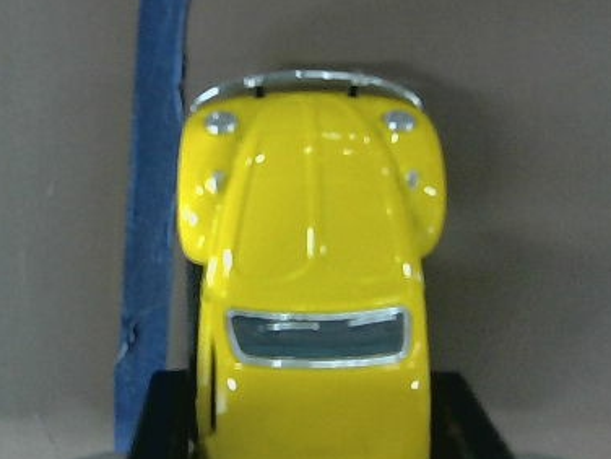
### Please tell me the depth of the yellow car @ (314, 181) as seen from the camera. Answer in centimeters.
About 13.1 cm

